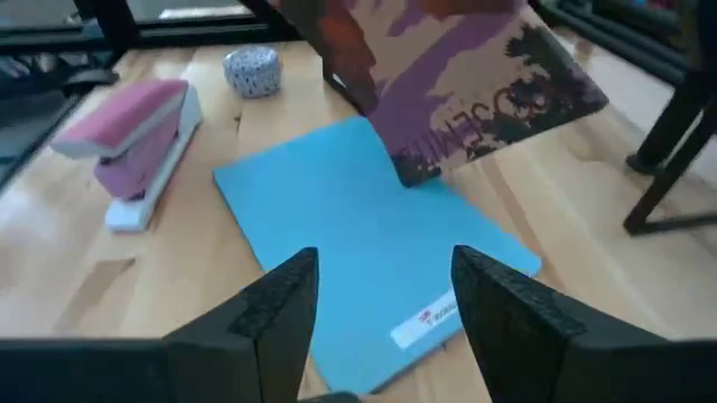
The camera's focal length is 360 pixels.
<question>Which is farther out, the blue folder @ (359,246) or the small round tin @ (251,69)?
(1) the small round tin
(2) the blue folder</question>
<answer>1</answer>
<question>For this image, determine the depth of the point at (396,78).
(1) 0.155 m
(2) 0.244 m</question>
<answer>2</answer>
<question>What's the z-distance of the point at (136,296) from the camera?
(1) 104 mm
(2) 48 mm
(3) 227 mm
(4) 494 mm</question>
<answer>3</answer>
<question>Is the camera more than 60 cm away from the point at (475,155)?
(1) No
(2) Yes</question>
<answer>1</answer>
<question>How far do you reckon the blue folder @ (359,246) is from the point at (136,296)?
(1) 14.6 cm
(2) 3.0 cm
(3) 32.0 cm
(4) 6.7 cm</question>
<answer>1</answer>
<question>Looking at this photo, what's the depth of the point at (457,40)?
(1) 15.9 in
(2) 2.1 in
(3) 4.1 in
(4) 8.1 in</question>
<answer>4</answer>
